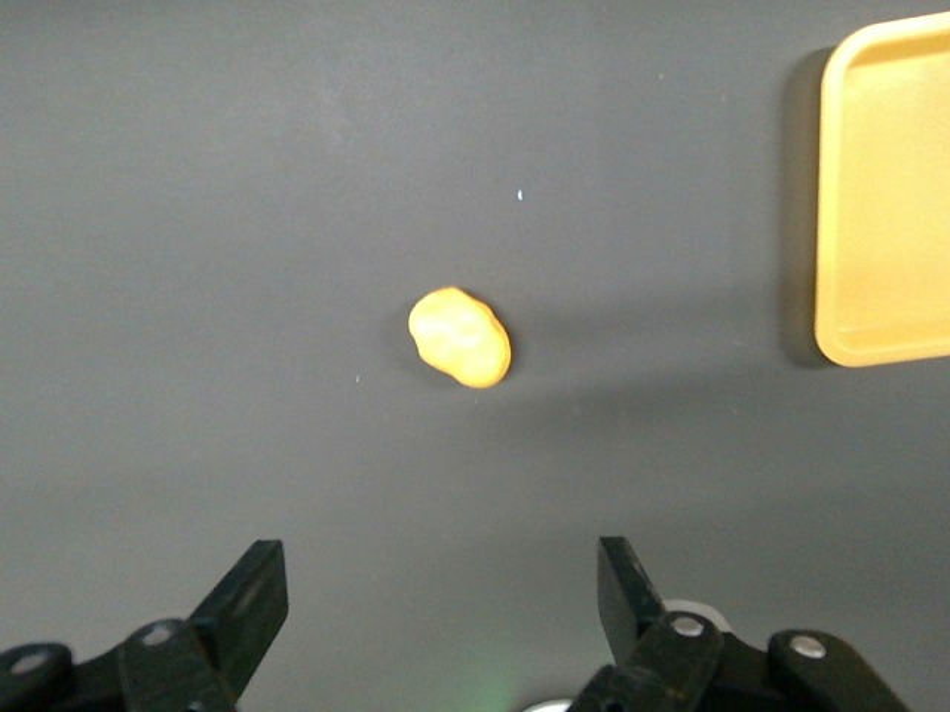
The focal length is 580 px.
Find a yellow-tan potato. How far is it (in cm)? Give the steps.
Position in the image: (459, 335)
Edge pixels: (413, 309), (509, 365)
Size in the image = sqrt((509 - 413)^2 + (365 - 309)^2) = 111 px
Physical size ≈ 9.2 cm
Depth = focal length * physical size / size in the image = 580 * 9.2 / 111 = 48.1 cm
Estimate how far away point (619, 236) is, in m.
0.488
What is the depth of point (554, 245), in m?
0.492
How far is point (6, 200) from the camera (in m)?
0.486
